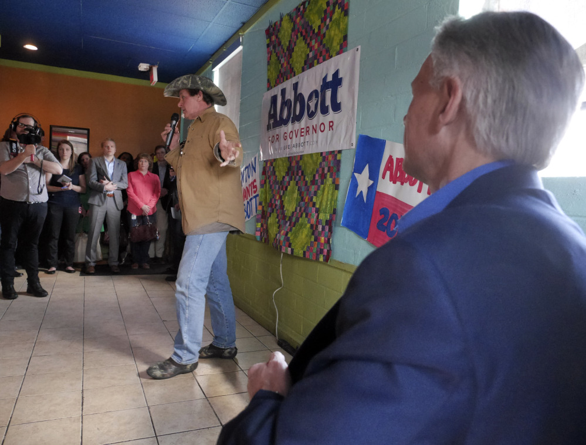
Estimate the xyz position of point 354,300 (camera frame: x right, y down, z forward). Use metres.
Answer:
(0.08, 0.10, 0.52)

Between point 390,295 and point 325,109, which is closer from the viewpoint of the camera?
point 390,295

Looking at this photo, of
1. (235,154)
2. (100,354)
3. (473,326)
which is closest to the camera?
(473,326)

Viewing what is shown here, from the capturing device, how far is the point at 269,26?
3.53m

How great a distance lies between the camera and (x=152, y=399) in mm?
2238

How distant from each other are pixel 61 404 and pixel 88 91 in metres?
5.71

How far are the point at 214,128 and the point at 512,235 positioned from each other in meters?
2.24

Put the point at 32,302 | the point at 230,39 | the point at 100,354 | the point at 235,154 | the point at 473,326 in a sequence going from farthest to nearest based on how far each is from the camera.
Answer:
the point at 230,39 > the point at 32,302 > the point at 100,354 > the point at 235,154 > the point at 473,326

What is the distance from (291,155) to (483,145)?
2.56 metres

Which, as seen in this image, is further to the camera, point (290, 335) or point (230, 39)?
point (230, 39)

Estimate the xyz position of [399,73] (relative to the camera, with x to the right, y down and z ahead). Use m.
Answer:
(0.54, -0.76, 2.15)

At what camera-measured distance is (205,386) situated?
2.41m

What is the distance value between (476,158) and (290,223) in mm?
2476

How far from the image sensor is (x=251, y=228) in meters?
3.84

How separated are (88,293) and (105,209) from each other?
1.40 meters

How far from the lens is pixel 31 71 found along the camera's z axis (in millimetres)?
6250

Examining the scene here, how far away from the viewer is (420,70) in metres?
0.70

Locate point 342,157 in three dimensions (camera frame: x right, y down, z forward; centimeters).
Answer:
(31, -40, 258)

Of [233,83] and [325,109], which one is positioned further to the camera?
[233,83]

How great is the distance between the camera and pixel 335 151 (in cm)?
263

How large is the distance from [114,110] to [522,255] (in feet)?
23.6

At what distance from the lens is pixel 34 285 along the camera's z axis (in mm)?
4102

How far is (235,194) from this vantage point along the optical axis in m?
2.62
